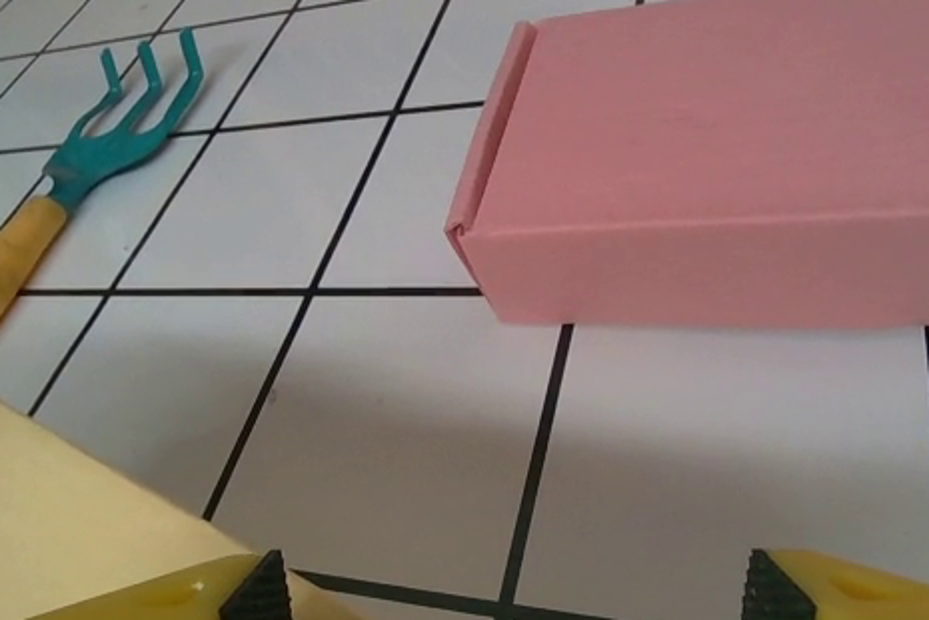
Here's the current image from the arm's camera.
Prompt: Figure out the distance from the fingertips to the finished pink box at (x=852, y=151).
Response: 0.152 meters.

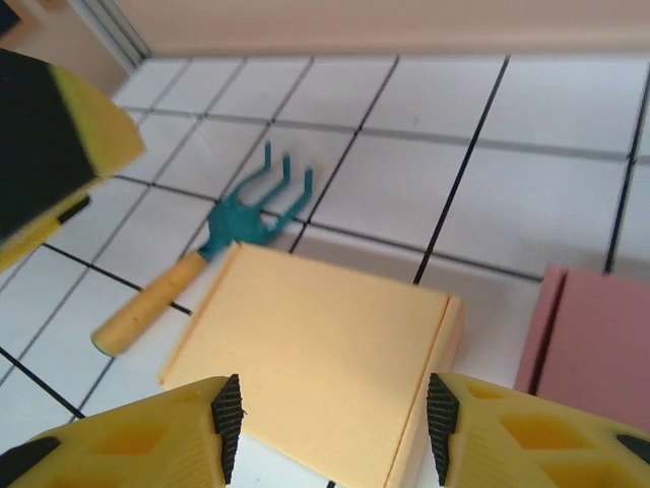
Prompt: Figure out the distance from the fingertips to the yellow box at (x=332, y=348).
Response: 0.120 meters.

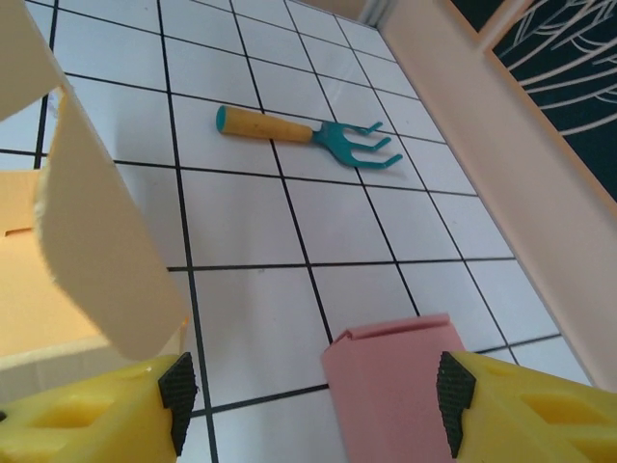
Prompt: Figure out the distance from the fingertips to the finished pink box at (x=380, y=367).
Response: 0.175 meters.

